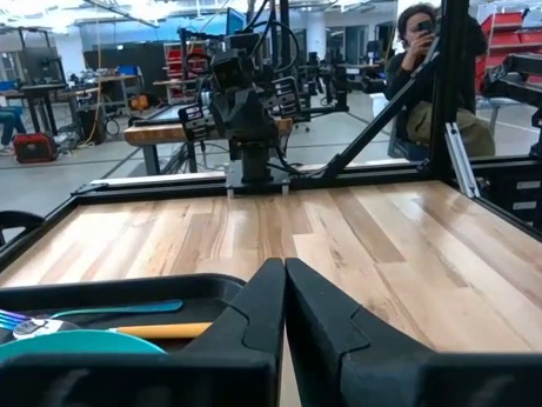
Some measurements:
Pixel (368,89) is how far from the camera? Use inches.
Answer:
67.7 in.
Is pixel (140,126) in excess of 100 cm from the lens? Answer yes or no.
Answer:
Yes.
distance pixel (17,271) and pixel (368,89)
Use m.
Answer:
1.562 m.
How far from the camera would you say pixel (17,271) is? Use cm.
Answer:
50.5 cm.
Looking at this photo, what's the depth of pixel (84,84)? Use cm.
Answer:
517.8 cm.
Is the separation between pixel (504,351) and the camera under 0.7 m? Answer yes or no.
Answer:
Yes.
